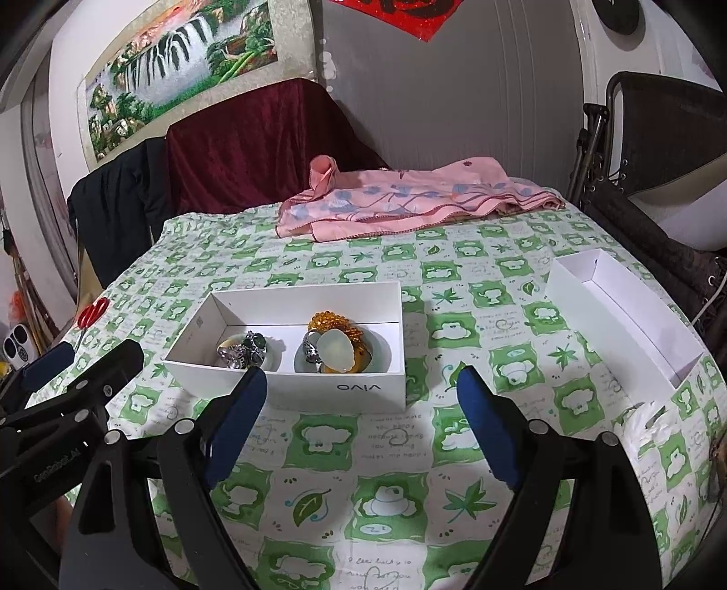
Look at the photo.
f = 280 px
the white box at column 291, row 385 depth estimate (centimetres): 16.6
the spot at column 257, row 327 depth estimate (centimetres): 26.3
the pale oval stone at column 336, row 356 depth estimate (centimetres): 19.8
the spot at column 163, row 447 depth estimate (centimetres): 5.6
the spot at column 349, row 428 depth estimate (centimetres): 17.1
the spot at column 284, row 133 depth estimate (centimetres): 49.6
